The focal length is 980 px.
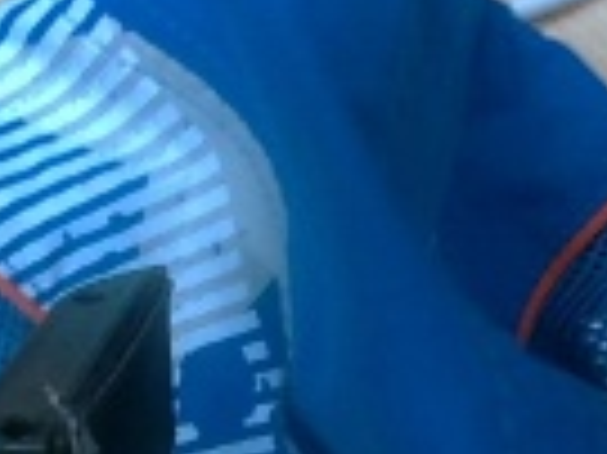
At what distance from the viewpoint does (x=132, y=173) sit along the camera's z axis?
128 mm

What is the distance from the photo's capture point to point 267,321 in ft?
0.41

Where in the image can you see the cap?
(393, 213)

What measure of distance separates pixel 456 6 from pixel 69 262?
60 mm

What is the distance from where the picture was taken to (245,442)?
12.6cm

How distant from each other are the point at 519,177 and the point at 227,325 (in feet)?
0.14

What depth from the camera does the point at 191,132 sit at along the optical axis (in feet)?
0.40

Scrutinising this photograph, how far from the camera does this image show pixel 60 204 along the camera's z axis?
12.9cm

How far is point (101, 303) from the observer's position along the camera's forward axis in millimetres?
93

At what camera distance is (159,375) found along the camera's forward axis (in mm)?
95

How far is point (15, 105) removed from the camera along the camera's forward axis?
0.13 metres

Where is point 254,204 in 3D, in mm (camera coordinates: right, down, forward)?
(-6, -2, 118)

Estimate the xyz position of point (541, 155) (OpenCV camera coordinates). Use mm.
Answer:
(32, -10, 133)
